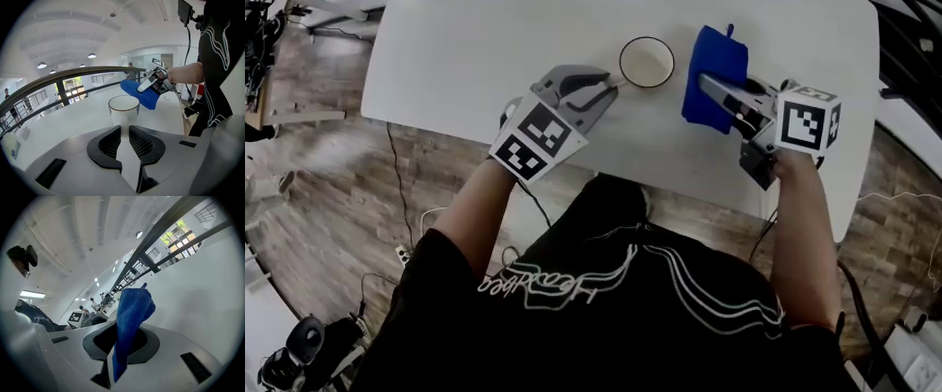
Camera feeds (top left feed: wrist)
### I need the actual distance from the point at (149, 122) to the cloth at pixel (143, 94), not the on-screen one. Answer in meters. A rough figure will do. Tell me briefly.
Roughly 0.11 m in a straight line.

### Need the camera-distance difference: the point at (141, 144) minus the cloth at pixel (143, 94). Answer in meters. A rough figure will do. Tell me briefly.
About -0.12 m.

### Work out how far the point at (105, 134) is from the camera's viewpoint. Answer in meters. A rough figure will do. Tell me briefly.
Somewhere near 0.07 m.

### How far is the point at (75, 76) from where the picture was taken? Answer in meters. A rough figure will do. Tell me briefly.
About 0.41 m.

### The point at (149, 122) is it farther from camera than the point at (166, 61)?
no

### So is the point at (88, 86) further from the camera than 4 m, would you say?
yes

